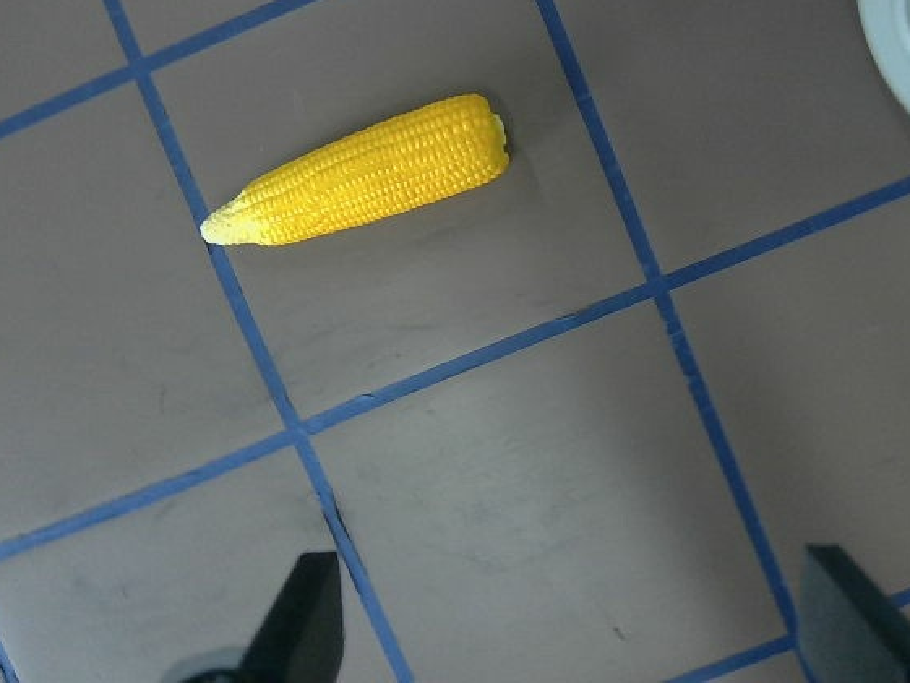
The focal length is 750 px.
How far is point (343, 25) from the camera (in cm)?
44.7
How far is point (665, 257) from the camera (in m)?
0.453
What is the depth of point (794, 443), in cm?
46.0
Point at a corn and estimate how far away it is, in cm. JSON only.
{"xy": [364, 176], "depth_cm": 40.9}
